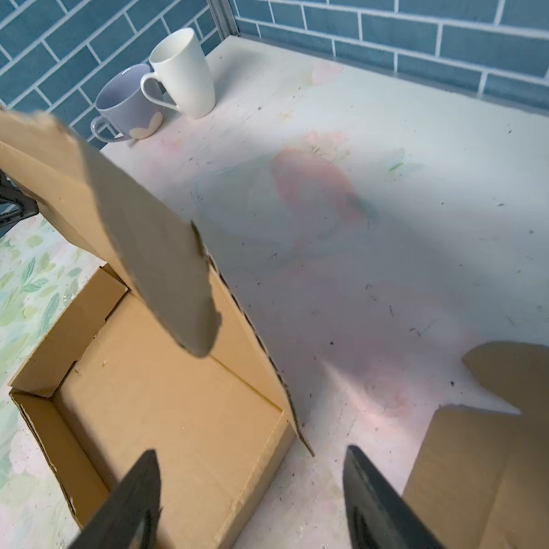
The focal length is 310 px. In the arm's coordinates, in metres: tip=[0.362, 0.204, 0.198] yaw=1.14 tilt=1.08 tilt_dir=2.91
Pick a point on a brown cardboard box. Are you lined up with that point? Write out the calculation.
Brown cardboard box: pixel (133, 378)
Spot straight below the gripper: (323, 487)
Gap right in the picture ~ -0.198 m
Gap up in the picture ~ 0.102 m
Picture right, in the arm's axes = (cos(yaw), sin(yaw)) = (cos(1.14), sin(1.14)) = (0.418, 0.909)
Picture up, in the arm's axes = (-sin(yaw), cos(yaw)) = (-0.909, 0.418)
Move = gap right * picture right + gap up * picture up = -0.198 * (0.418, 0.909) + 0.102 * (-0.909, 0.418) = (-0.175, -0.137) m
Goal = tip + move = (0.362, 0.204) + (-0.175, -0.137) = (0.187, 0.067) m
Length of the move = sqrt((-0.175)**2 + (-0.137)**2) = 0.222 m
Lined up (within 0.02 m)? 0.222 >= 0.02, so no
